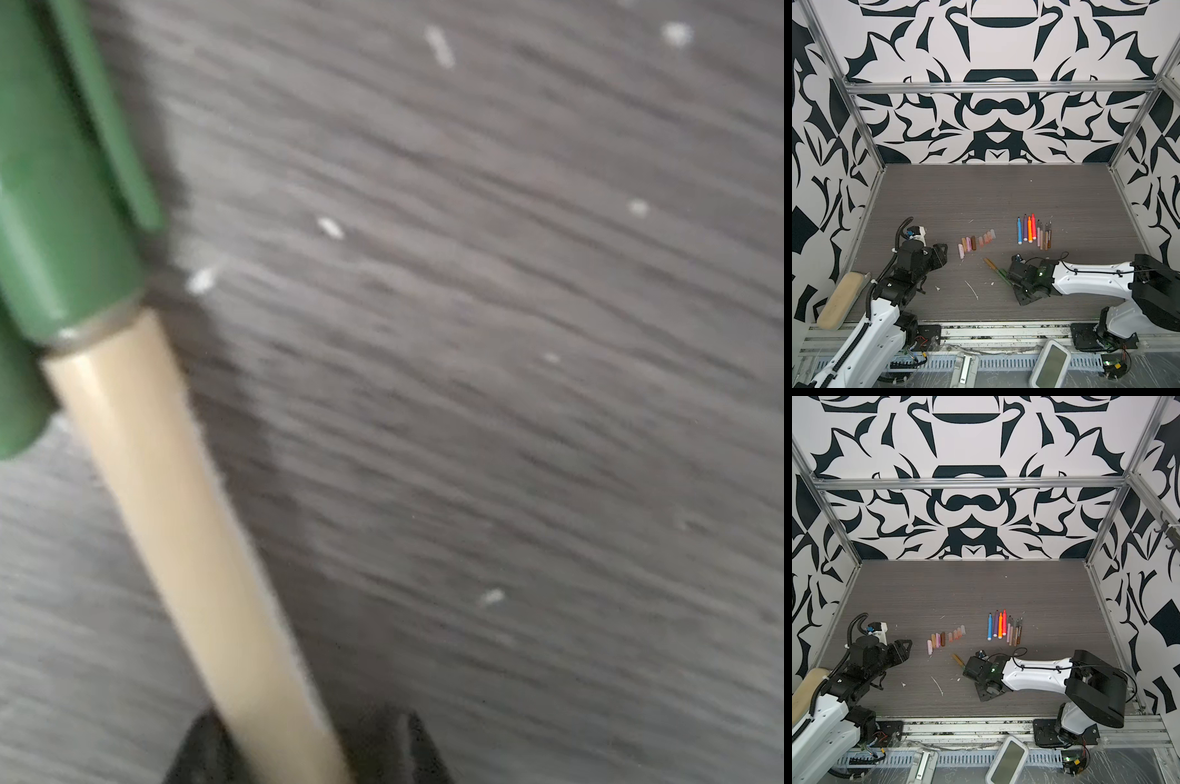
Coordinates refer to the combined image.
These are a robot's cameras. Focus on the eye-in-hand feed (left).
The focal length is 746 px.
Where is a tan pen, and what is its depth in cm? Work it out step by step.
Location: (204, 570)
Edge pixels: (190, 658), (284, 613)
Size in the image = √((284 - 190)² + (658 - 613)²) = 104 px
True size ≈ 1.1 cm
Depth = focal length · true size / size in the image = 746 · 1.1 / 104 = 7.9 cm
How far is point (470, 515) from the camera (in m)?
0.087
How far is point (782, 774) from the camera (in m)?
0.095
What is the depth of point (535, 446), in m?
0.085
